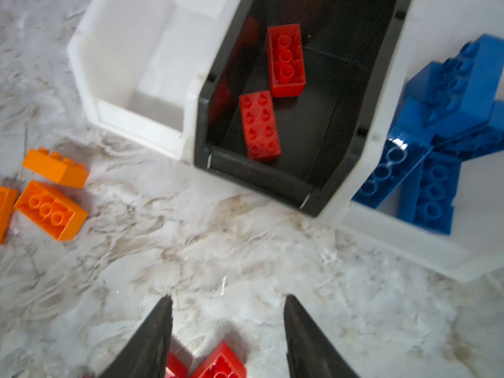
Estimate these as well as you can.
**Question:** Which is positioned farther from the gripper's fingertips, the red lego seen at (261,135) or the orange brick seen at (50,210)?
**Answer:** the orange brick

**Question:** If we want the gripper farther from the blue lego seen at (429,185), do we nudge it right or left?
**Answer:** left

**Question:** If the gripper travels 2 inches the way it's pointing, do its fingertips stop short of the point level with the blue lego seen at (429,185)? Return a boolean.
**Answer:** true

